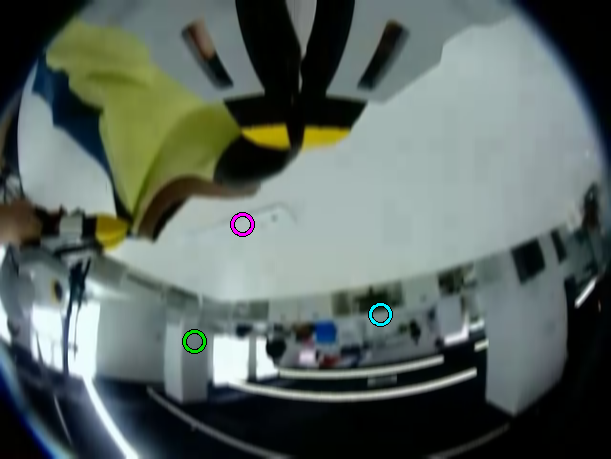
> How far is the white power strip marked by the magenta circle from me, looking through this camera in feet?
1.2
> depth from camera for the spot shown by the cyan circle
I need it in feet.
6.0
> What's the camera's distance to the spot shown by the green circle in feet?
11.3
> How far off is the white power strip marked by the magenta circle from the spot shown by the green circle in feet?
14.1
